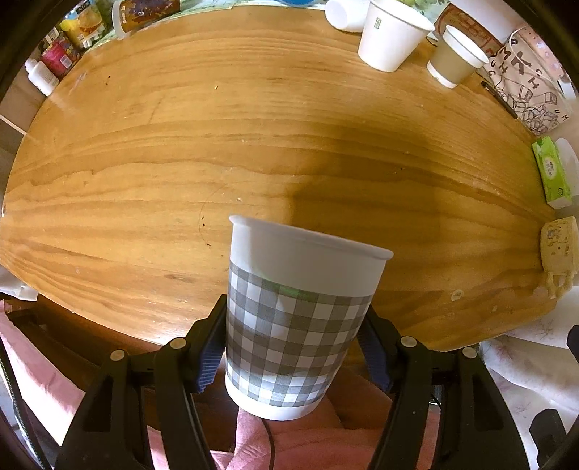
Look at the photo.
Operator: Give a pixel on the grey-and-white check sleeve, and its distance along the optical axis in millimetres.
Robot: [293, 325], 66 mm
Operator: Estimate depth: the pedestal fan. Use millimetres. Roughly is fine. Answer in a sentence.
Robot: I don't see a pedestal fan.
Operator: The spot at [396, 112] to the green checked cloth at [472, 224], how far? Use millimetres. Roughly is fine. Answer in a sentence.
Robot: I don't see the green checked cloth anywhere in the frame.
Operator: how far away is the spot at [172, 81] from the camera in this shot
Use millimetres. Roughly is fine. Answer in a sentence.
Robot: Its depth is about 161 mm.
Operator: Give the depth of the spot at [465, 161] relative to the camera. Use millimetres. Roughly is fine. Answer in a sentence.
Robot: The spot at [465, 161] sits about 176 mm away.
